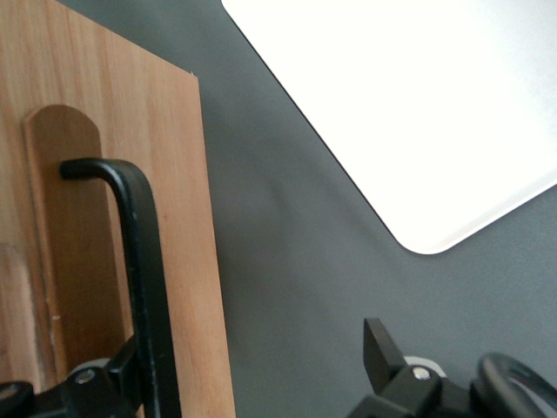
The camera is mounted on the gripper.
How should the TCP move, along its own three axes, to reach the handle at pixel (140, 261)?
left: 3.9cm, up: 4.0cm, back: 3.6cm

